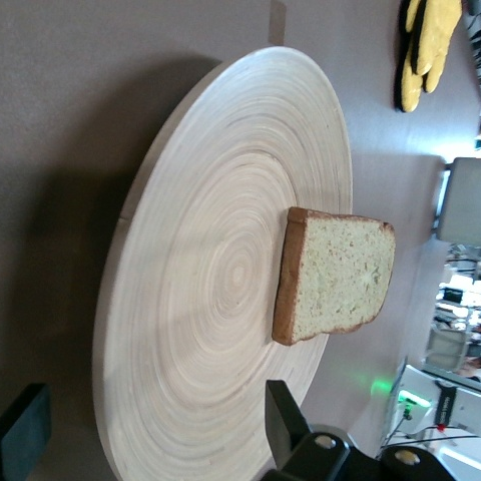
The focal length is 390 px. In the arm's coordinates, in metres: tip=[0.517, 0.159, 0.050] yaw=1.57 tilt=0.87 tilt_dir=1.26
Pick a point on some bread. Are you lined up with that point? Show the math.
Bread: pixel (337, 255)
Spot straight below the gripper: (124, 370)
Gap right in the picture ≈ 0.241 m
Gap up in the picture ≈ -0.011 m, ignoring height (the point only appears above the landing spot because of the viewpoint)
Picture right, in the arm's axes = (cos(yaw), sin(yaw)) = (cos(1.57), sin(1.57)) = (0.001, 1.000)
Picture up, in the arm's axes = (-sin(yaw), cos(yaw)) = (-1.000, 0.001)
Move = gap right · picture right + gap up · picture up = 0.241 · (0.001, 1.000) + (-0.011) · (-1.000, 0.001) = (0.011, 0.241) m
Goal = tip + move = (0.517, 0.159) + (0.011, 0.241) = (0.528, 0.400) m
Distance to move = √(0.011² + 0.241²) = 0.241 m
Lined up (within 0.02 m)? 0.241 ≥ 0.02, so no
